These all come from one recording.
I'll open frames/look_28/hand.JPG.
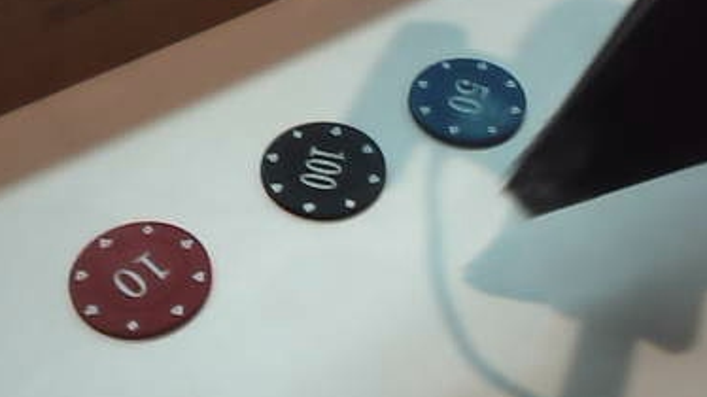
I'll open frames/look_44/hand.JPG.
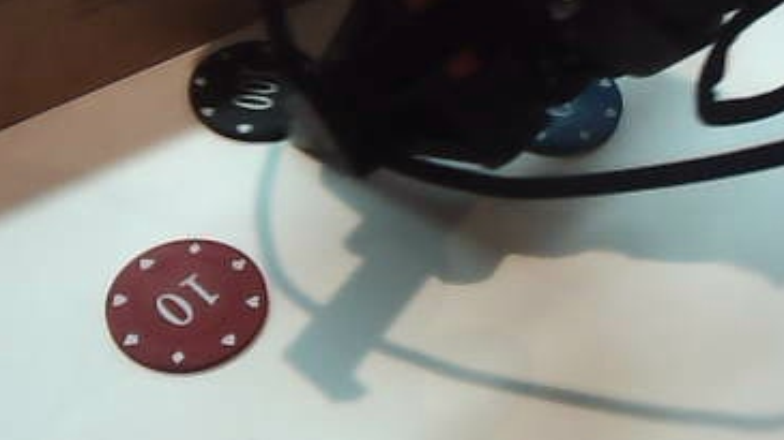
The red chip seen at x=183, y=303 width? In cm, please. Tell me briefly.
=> Around 3.9 cm across.
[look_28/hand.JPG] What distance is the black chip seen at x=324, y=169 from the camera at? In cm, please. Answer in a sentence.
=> It's about 26.3 cm away.
